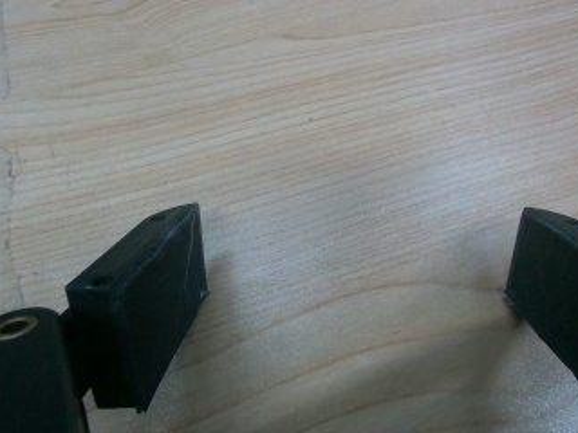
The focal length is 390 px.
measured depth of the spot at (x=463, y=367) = 0.090 meters.
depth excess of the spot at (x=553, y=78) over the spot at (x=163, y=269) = 0.052 meters.
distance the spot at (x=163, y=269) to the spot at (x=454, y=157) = 0.089 meters.
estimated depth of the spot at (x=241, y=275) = 0.104 meters.
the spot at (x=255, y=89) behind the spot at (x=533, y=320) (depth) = 0.053 meters.
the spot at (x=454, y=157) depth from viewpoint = 0.116 meters.
